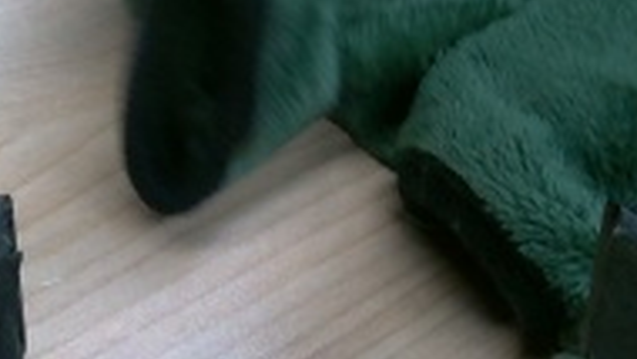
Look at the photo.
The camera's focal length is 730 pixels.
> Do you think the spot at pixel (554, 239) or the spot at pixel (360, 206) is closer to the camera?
spot at pixel (554, 239)
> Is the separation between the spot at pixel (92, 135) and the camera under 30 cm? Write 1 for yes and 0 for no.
1
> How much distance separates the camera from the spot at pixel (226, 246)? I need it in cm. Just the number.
14.5
